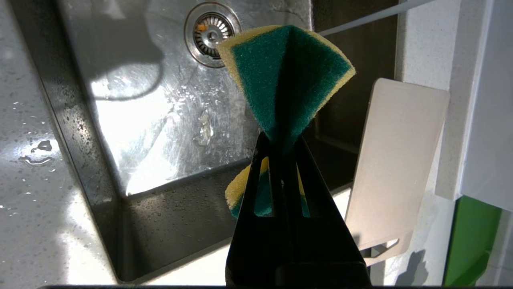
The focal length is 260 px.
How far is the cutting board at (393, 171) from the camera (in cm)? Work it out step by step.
Physical size ~ 37.0 cm
Endpoints: (372, 265), (413, 84)
Size in the image = sqrt((413 - 372)**2 + (265 - 84)**2) = 186 px
Distance from the camera = focal length * physical size / size in the image = 260 * 37.0 / 186 = 51.7 cm
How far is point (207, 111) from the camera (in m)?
0.52
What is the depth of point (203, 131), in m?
0.53
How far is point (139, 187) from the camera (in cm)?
48.4
